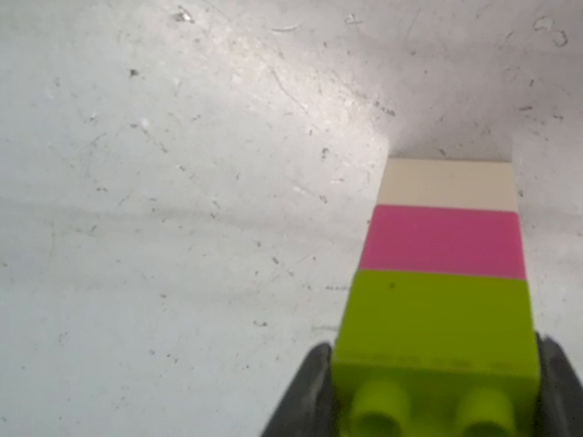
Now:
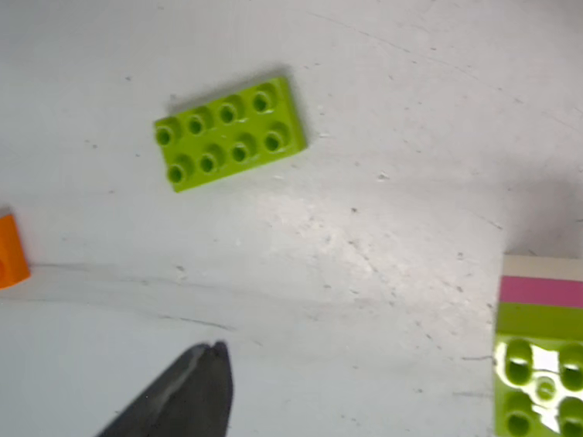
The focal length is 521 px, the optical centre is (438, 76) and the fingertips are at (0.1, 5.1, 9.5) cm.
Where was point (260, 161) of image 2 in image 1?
out of view
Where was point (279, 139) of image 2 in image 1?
out of view
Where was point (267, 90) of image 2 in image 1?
out of view
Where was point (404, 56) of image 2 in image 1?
out of view
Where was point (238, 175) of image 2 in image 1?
out of view
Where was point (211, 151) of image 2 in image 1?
out of view
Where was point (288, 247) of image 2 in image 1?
[19, 128]
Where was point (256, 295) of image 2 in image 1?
out of view
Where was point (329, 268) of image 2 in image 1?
[101, 162]
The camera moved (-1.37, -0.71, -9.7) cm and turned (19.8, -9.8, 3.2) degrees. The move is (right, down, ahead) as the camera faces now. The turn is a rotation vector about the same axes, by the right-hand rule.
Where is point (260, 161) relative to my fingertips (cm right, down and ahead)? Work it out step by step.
In image 1: out of view, so can't triangulate
Depth by eye ≈ 22.0 cm
Right of the camera ≈ -7.5 cm
Down from the camera ≈ 3.3 cm
From the fingertips = (right, down, depth) − fingertips = (-7.5, 3.3, 22.0) − (0.1, 5.1, 9.5) = (-7.6, -1.8, 12.5) cm
Between the fingers? no
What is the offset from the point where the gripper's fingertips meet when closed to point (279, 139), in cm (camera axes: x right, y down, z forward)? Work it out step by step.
In image 1: out of view, so can't triangulate
Depth by eye ≈ 21.4 cm
Right of the camera ≈ -6.5 cm
Down from the camera ≈ 2.4 cm
From the fingertips = (right, down, depth) − fingertips = (-6.5, 2.4, 21.4) − (0.1, 5.1, 9.5) = (-6.6, -2.7, 11.9) cm
Between the fingers? no
